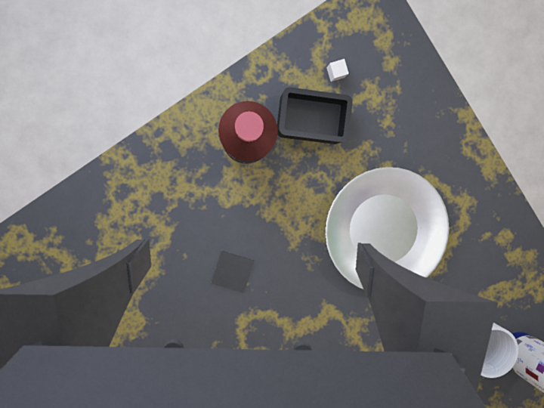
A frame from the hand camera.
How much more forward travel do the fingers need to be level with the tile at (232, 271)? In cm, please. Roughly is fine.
32 centimetres
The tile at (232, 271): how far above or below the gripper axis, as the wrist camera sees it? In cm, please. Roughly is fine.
19 centimetres down
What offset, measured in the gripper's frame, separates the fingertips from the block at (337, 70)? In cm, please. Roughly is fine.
10 centimetres to the right; 9 centimetres up; 39 centimetres forward
